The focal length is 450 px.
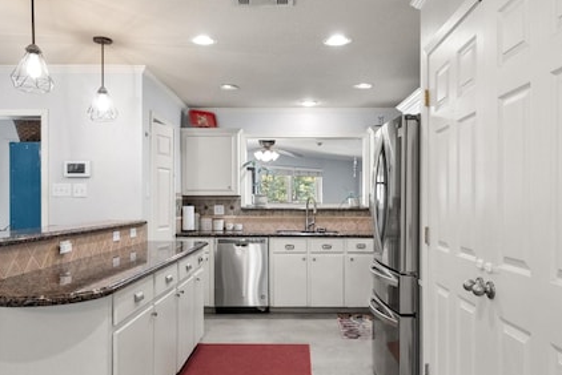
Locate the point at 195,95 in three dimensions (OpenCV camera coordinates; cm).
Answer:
(-96, -103, 511)

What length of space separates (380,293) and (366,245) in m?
2.12

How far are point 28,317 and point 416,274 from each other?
1.97 metres

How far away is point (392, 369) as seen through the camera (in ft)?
8.86

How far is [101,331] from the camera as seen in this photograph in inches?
72.9

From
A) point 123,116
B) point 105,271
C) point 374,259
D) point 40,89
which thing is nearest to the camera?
point 105,271

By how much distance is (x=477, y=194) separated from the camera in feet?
5.93

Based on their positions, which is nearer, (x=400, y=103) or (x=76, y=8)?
(x=76, y=8)

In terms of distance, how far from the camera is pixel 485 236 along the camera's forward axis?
5.65 feet

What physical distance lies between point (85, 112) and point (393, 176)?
9.25 ft

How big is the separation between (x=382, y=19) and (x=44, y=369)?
9.01ft

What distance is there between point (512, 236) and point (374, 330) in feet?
5.91

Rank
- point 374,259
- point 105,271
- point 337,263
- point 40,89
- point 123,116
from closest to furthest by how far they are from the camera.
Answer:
point 105,271, point 40,89, point 374,259, point 123,116, point 337,263

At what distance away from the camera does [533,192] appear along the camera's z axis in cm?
140

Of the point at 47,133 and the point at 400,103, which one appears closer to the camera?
the point at 47,133

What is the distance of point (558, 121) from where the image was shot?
129cm

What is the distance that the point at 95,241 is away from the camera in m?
2.93

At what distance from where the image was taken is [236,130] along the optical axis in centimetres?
552

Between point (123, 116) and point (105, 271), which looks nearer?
point (105, 271)

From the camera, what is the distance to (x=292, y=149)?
19.1 ft

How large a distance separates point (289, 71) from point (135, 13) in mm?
1588

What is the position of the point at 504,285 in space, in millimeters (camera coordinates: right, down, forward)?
(776, 342, 1575)

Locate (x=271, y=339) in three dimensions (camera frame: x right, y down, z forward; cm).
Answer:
(-9, 140, 408)
